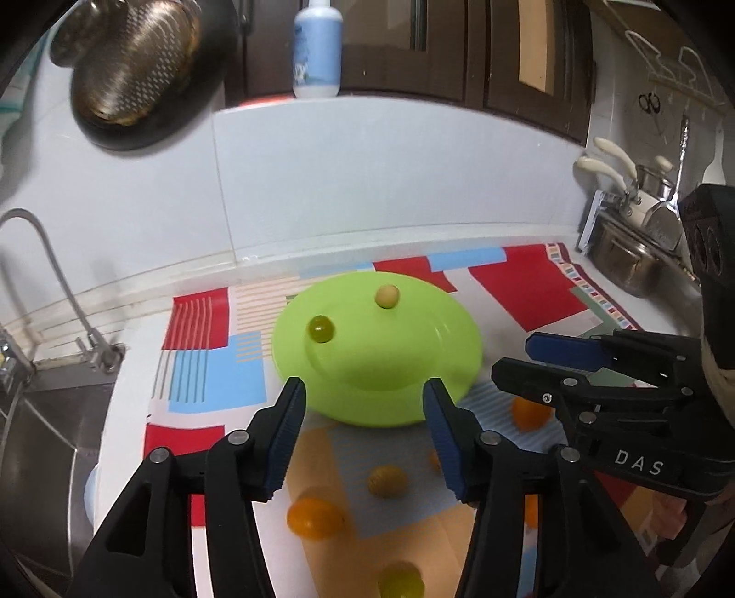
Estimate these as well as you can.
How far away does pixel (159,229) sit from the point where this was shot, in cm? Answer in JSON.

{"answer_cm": 28.6}

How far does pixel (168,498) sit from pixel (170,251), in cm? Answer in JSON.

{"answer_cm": 36.2}

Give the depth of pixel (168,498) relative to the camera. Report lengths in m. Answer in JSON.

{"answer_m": 0.047}

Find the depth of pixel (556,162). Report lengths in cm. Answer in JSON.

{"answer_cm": 38.6}

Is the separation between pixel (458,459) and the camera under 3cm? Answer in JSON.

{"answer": false}

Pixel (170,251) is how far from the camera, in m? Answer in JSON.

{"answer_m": 0.311}

